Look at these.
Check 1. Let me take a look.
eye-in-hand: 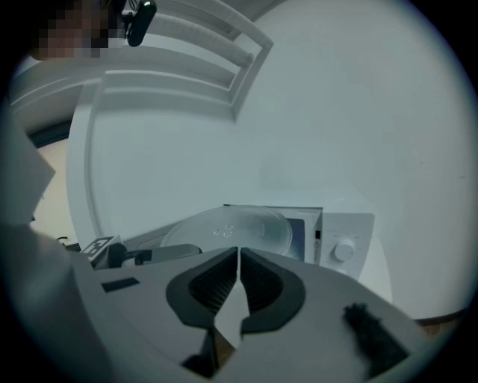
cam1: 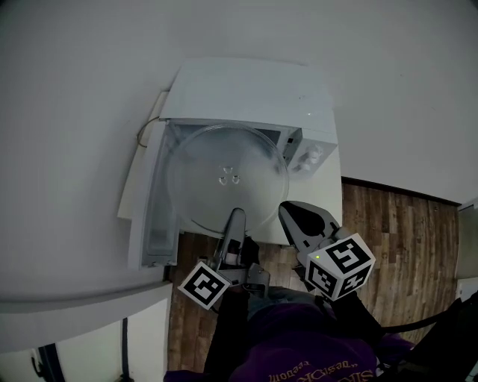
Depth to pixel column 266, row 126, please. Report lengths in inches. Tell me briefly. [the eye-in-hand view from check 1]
Its depth is about 24.9 inches.
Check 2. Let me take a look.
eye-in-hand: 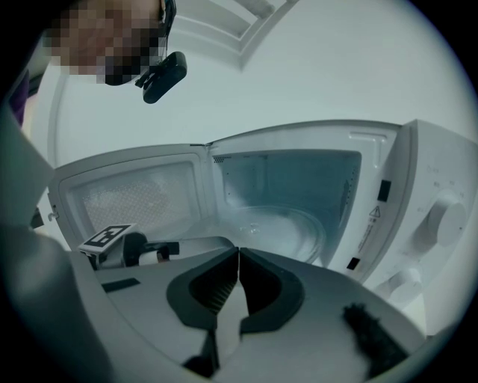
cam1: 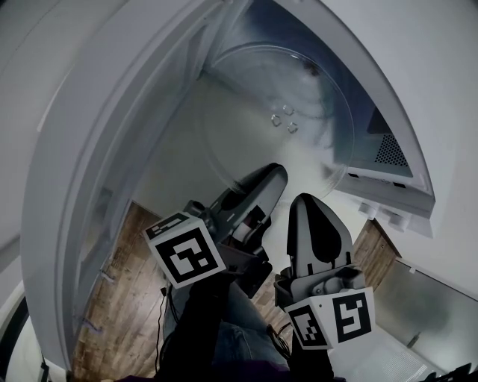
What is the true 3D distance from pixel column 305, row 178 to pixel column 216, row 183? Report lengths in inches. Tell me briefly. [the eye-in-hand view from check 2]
Roughly 11.4 inches in a straight line.
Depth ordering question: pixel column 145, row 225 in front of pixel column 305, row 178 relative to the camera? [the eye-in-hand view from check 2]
Yes
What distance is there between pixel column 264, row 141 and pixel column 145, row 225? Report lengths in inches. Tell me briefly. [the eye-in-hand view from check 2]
11.9 inches or so.
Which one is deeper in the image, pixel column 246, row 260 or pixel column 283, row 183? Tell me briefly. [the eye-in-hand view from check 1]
Pixel column 283, row 183, by depth.
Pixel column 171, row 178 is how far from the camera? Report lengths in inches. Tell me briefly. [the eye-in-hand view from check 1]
Roughly 20.8 inches from the viewpoint.
